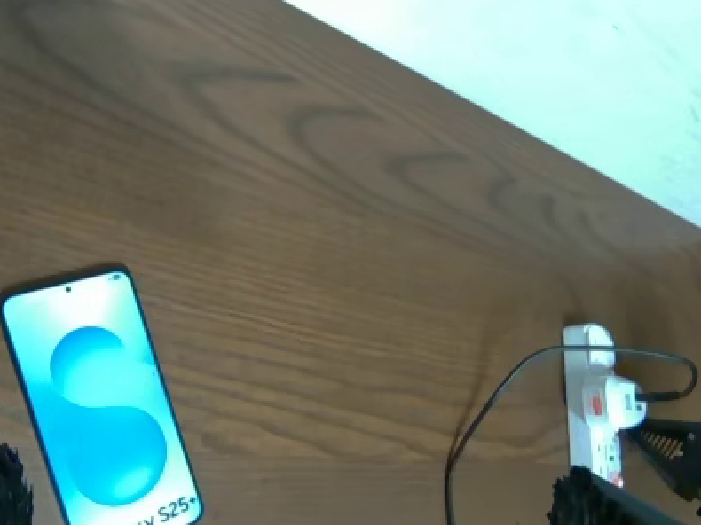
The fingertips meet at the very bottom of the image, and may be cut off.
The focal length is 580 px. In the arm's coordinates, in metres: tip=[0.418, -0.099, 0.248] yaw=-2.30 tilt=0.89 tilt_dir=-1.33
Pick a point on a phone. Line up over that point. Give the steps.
Phone: pixel (86, 364)
Where the gripper would land: (5, 459)
Offset right in the picture ~ 0.033 m
Offset up in the picture ~ 0.051 m
Picture right, in the arm's axes = (cos(yaw), sin(yaw)) = (cos(-2.30), sin(-2.30)) = (-0.666, -0.746)
Picture up, in the arm's axes = (-sin(yaw), cos(yaw)) = (0.746, -0.666)
Move = offset right * picture right + offset up * picture up = 0.033 * (-0.666, -0.746) + 0.051 * (0.746, -0.666) = (0.016, -0.059) m
Target = tip + move = (0.418, -0.099) + (0.016, -0.059) = (0.434, -0.158) m
Length of the move = sqrt(0.016**2 + (-0.059)**2) = 0.061 m
Already lined up (within 0.02 m)? 0.061 >= 0.02, so no
